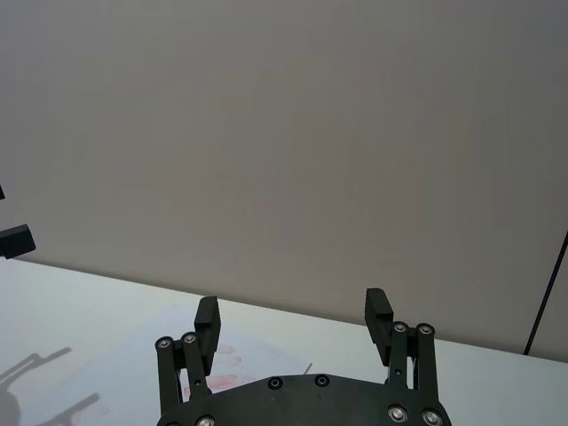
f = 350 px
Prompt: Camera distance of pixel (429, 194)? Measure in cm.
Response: 35.2 cm

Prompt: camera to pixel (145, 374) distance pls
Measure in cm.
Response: 36.4 cm

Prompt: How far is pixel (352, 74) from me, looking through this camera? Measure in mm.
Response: 325 mm

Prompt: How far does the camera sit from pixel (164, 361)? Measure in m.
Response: 0.130 m

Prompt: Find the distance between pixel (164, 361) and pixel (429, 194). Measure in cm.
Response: 30.3 cm

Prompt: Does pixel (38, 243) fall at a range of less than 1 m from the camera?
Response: yes

